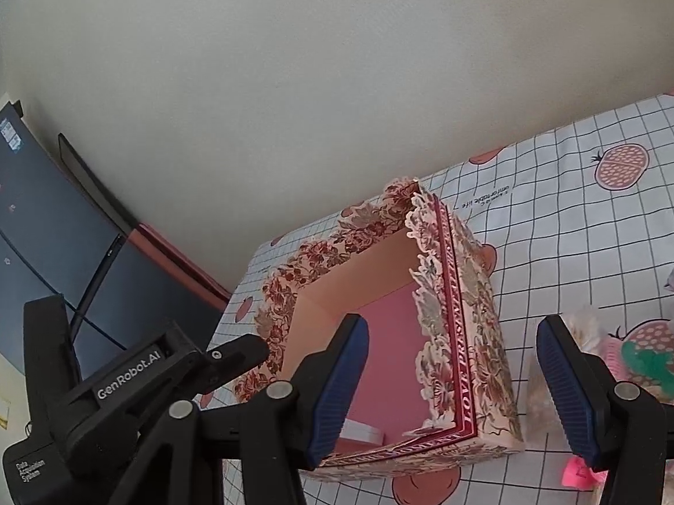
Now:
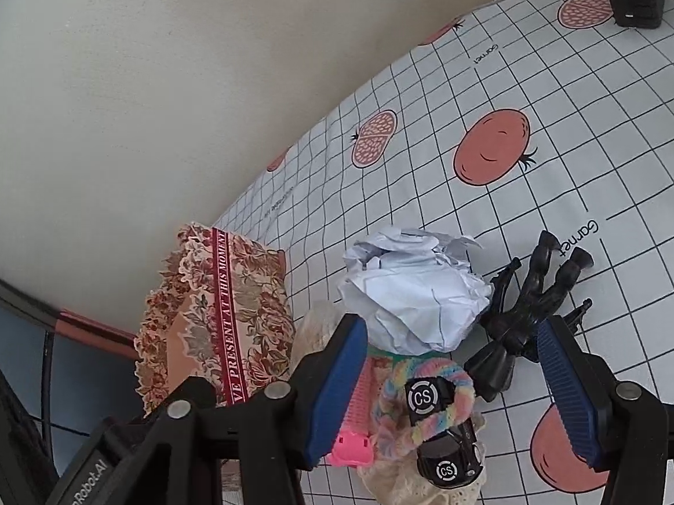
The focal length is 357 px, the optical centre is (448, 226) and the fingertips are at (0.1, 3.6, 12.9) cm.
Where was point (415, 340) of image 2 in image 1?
out of view
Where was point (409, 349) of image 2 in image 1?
out of view
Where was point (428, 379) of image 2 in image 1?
out of view
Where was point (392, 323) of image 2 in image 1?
out of view
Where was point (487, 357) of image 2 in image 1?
out of view
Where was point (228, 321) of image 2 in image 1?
[456, 298]
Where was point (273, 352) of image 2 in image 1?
[490, 348]
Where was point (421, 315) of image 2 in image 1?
out of view
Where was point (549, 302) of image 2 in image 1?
out of view
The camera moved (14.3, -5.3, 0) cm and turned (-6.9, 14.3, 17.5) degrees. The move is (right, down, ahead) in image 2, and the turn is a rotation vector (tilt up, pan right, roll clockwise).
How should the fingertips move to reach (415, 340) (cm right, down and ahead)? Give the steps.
Match in image 1: out of view, so can't triangulate
Estimated depth ≈ 16.8 cm
Right of the camera ≈ -1.6 cm
Down from the camera ≈ 5.6 cm
From the fingertips = (right, down, depth) − fingertips = (-1.6, 5.6, 16.8) − (0.1, 3.6, 12.9) = (-1.7, 2.0, 3.9) cm
Between the fingers? no
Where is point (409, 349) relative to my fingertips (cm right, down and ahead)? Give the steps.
Match in image 1: out of view, so can't triangulate
Estimated depth ≈ 17.0 cm
Right of the camera ≈ -2.0 cm
Down from the camera ≈ 6.1 cm
From the fingertips = (right, down, depth) − fingertips = (-2.0, 6.1, 17.0) − (0.1, 3.6, 12.9) = (-2.1, 2.5, 4.1) cm
Between the fingers? no
